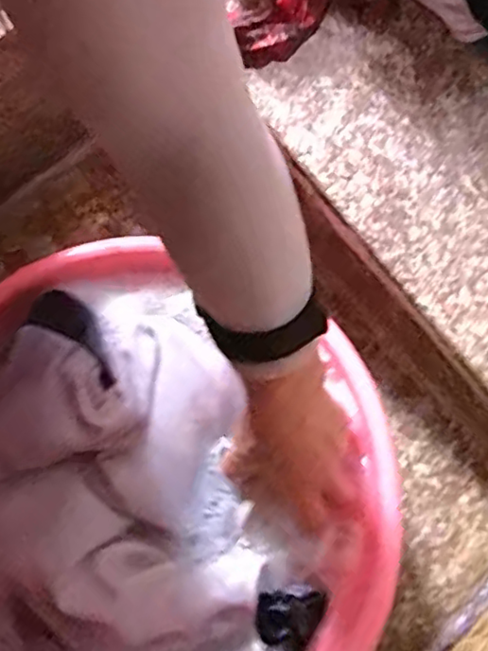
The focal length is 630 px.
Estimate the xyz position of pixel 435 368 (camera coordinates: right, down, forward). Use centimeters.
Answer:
(16.5, 3.2, 56.3)

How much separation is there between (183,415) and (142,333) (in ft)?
0.226

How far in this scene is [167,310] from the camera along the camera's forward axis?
19.67 inches

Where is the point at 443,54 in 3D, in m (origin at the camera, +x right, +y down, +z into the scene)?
(0.166, -0.225, 0.491)

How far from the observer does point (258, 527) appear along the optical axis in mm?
491

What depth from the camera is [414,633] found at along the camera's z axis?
1.884ft

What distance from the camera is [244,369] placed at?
34.5cm

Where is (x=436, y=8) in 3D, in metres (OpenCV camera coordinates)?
(0.159, -0.260, 0.478)

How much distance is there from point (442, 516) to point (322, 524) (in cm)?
15.4

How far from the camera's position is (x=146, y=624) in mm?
462

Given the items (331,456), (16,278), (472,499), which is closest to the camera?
(331,456)

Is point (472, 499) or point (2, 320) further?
point (472, 499)

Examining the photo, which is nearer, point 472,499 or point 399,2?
point 399,2

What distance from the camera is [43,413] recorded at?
461 mm

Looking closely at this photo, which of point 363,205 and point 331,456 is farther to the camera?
point 363,205

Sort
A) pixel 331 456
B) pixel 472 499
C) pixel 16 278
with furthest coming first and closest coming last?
pixel 472 499
pixel 16 278
pixel 331 456

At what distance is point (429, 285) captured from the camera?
0.493 metres

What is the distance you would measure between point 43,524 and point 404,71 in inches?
17.27

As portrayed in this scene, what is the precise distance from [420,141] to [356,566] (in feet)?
1.034

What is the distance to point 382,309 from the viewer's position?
58.0cm

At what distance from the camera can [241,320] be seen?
12.29 inches

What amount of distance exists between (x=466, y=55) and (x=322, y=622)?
1.440 ft

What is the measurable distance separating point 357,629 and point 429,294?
232 millimetres
